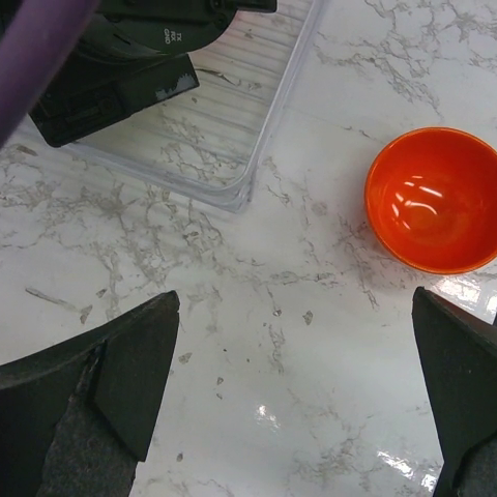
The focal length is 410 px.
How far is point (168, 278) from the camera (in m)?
0.34
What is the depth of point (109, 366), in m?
0.10
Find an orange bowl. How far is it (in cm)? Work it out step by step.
Location: (441, 194)
Edges: (410, 264), (473, 137)
Span in pixels = sqrt((473 - 410)^2 + (264 - 137)^2) = 142 px
Physical span ≈ 10.7 cm
Depth = focal length * physical span / span in pixels = 410 * 10.7 / 142 = 30.9 cm
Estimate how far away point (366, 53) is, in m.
0.38
